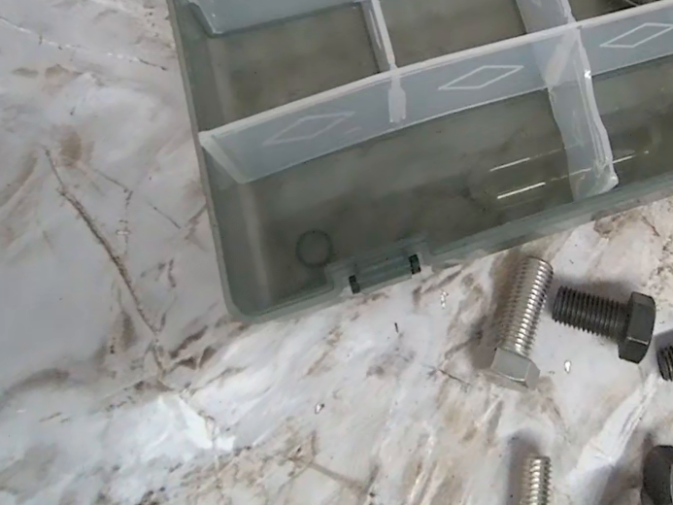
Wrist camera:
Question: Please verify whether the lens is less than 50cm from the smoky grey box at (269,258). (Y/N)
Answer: Y

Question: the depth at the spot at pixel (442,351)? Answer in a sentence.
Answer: From the viewpoint of this photo, the spot at pixel (442,351) is 27.9cm away.

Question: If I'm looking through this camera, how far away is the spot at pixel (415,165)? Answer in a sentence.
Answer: The distance between the lens and the spot at pixel (415,165) is 29.4cm.

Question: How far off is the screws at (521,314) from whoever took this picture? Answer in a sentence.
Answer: In this image, the depth of the screws at (521,314) is roughly 26.3cm.

